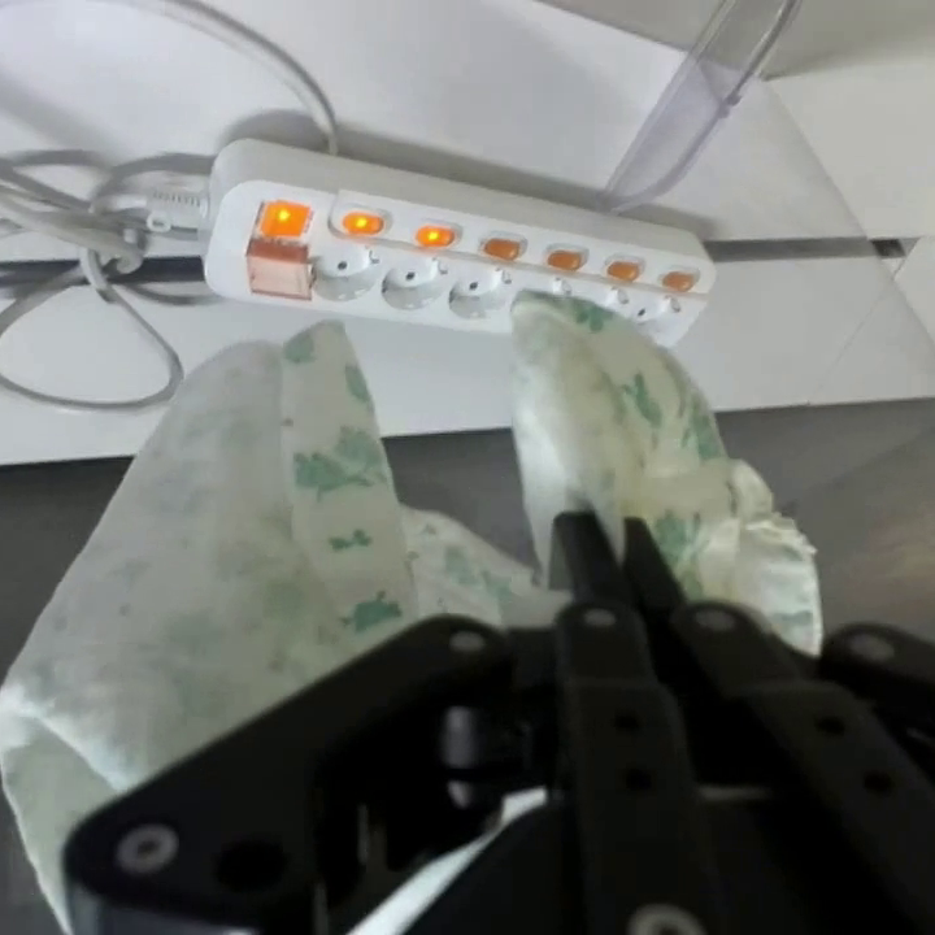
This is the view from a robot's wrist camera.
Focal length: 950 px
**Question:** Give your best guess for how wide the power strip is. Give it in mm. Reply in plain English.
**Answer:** It measures about 83 mm.

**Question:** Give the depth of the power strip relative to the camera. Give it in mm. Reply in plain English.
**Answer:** 503 mm.

